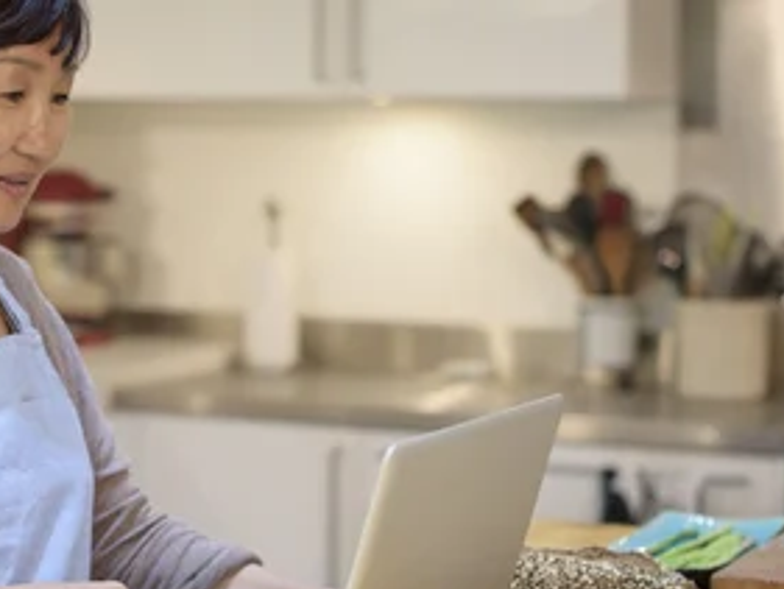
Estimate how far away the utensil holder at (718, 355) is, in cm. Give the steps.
Edge pixels: (724, 299), (724, 400)
True span ≈ 18.0 cm
Span in the image = 400 - 299 = 101 px
Focal length ≈ 2320 px
Depth = focal length × true span / span in the image = 2320 × 18.0 / 101 = 413.5 cm
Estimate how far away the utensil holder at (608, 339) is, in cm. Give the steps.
Edge pixels: (608, 295), (608, 383)
True span ≈ 16.0 cm
Span in the image = 383 - 295 = 88 px
Depth = focal length × true span / span in the image = 2320 × 16.0 / 88 = 421.8 cm
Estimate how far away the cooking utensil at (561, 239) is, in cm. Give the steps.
Edge pixels: (518, 200), (609, 293)
True span ≈ 23.8 cm
Span in the image = √((609 - 518)² + (293 - 200)²) = 130 px
Depth = focal length × true span / span in the image = 2320 × 23.8 / 130 = 424.7 cm
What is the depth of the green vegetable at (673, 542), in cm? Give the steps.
Edge pixels: (647, 553), (698, 530)
True span ≈ 6.2 cm
Span in the image = √((698 - 647)² + (553 - 530)²) = 56 px
Depth = focal length × true span / span in the image = 2320 × 6.2 / 56 = 256.9 cm
